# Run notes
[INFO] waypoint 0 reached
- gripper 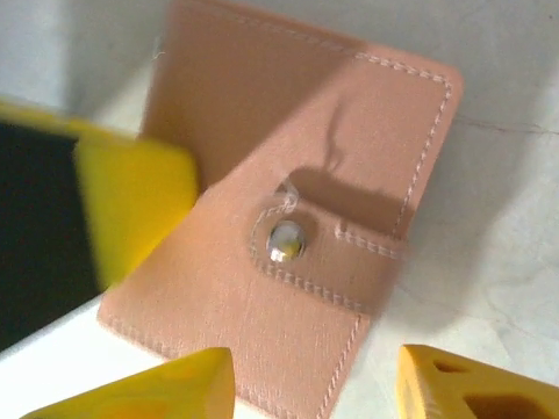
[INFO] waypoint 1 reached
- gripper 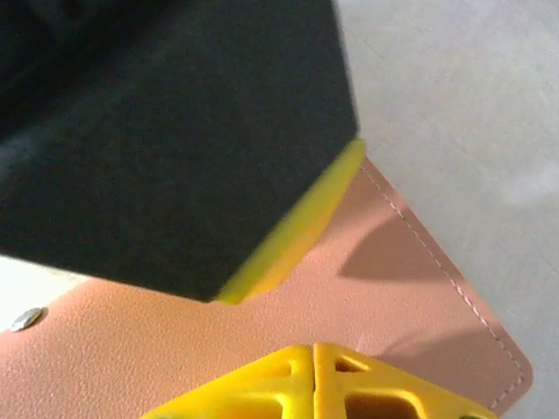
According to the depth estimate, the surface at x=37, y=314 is eleven centimetres from the camera.
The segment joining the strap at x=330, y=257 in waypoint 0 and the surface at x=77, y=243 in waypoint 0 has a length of six centimetres.
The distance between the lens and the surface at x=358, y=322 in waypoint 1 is eleven centimetres.
